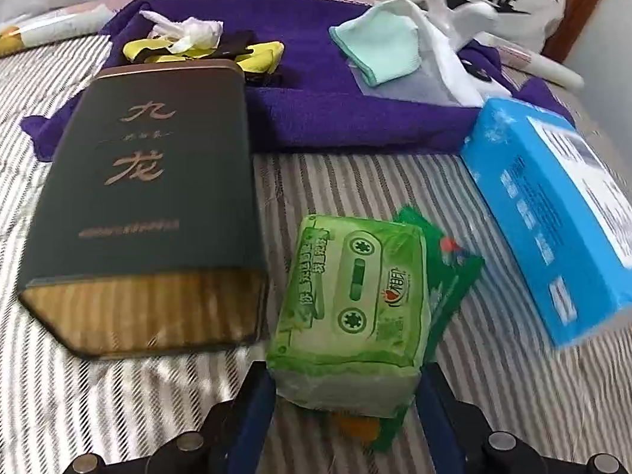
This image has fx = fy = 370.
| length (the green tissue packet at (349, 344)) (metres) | 0.075 |
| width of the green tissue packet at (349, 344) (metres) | 0.051 |
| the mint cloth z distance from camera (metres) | 0.253 |
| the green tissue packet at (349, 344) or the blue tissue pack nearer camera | green tissue packet |
